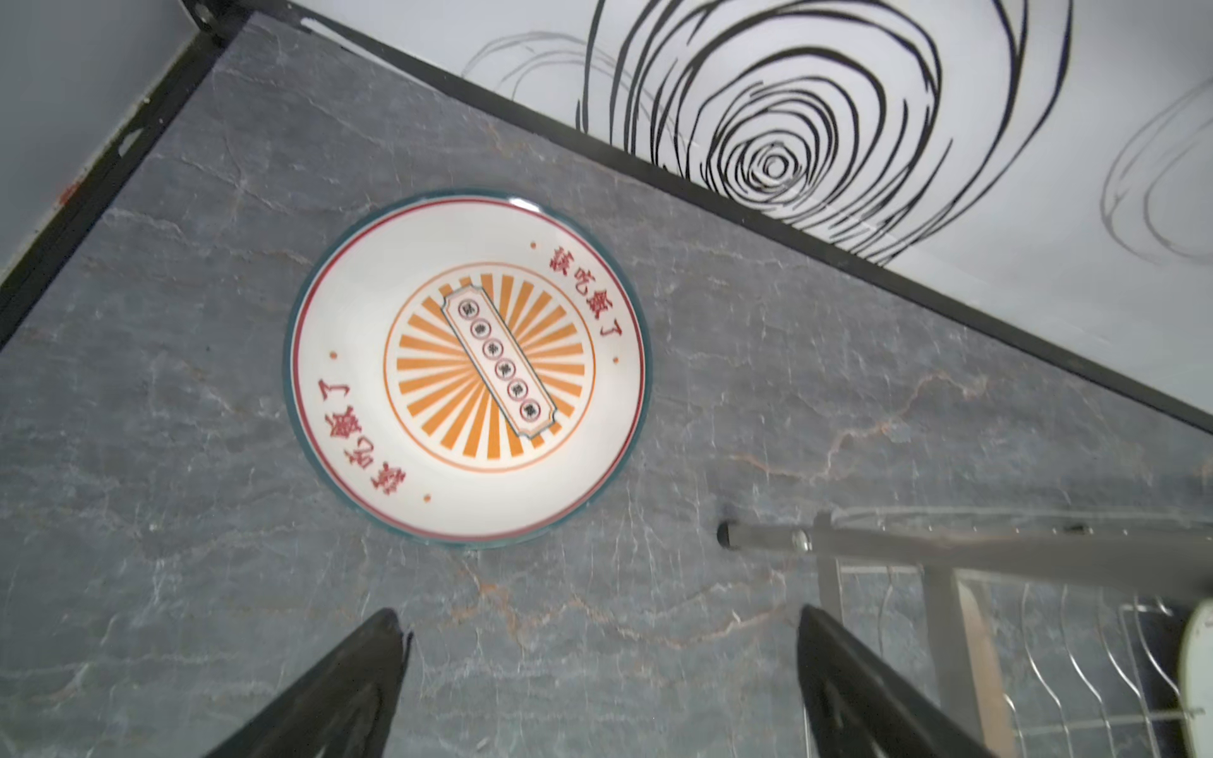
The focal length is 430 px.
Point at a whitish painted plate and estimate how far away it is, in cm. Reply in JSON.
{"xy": [469, 343], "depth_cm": 26.4}
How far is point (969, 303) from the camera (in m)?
0.398
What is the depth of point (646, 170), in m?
0.369
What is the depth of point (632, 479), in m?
0.270
